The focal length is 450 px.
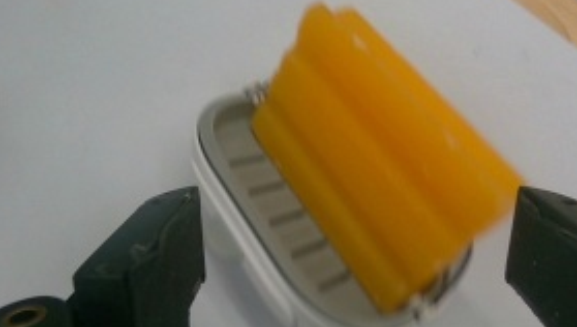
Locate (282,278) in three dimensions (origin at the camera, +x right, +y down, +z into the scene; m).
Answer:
(-0.002, 0.044, 0.170)

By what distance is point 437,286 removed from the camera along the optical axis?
163 millimetres

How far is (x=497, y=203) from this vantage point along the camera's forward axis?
0.483 feet

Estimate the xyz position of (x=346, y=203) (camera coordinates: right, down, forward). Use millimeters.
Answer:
(24, 16, 180)

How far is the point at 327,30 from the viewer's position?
184 mm

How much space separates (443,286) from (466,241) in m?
0.022

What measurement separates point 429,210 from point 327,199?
0.138 ft

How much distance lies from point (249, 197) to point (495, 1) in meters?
0.219

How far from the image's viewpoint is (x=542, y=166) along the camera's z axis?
23.5 centimetres

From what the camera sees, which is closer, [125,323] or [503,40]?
[125,323]

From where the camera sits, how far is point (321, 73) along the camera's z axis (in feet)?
0.613

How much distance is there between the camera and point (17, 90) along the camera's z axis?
281 mm

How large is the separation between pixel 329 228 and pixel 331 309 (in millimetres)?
34

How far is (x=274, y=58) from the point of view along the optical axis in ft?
0.923

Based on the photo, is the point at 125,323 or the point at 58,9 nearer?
the point at 125,323

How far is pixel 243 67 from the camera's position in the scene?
10.99 inches

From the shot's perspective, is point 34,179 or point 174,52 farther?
point 174,52

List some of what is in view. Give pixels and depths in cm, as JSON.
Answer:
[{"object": "orange ribbed lid", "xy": [385, 205], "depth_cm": 16.9}, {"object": "white oval case", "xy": [265, 214], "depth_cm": 18.9}]
